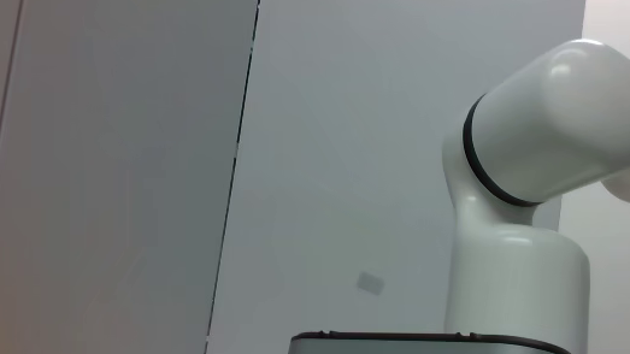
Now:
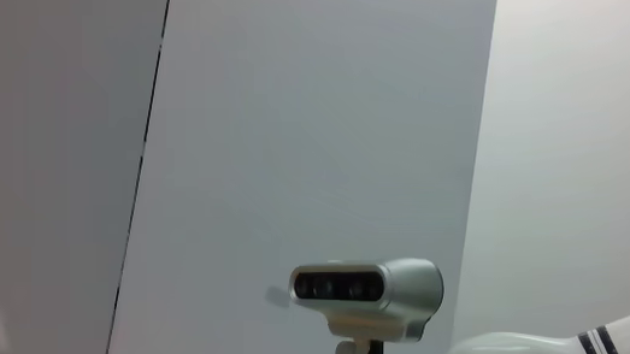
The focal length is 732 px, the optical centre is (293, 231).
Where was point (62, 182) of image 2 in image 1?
[163, 181]
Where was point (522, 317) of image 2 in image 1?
[623, 313]
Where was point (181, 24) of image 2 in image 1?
[270, 28]
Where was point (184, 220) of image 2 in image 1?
[276, 215]
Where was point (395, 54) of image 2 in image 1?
[481, 45]
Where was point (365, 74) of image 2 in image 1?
[451, 66]
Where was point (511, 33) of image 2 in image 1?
[605, 19]
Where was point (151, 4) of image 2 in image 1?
[241, 10]
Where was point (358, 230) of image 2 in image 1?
[446, 221]
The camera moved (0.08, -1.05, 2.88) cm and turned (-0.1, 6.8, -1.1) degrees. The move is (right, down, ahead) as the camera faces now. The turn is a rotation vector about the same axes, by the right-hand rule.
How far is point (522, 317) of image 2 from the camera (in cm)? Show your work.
Same point in image 1: (623, 313)
Lens distortion: small
Without the rotation = (623, 313) rotated by (0.1, -6.8, 1.1) degrees = (522, 313)
Disparity in y = 313 - 317 = -4 px, too small to triangulate
Estimated depth ≈ 245.9 cm
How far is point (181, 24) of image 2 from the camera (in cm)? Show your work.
Same point in image 1: (270, 28)
Lens distortion: small
Without the rotation = (270, 28) rotated by (0.1, -6.8, 1.1) degrees = (186, 23)
Disparity in x = 186 - 181 = 5 px, too small to triangulate
Estimated depth ≈ 95.3 cm
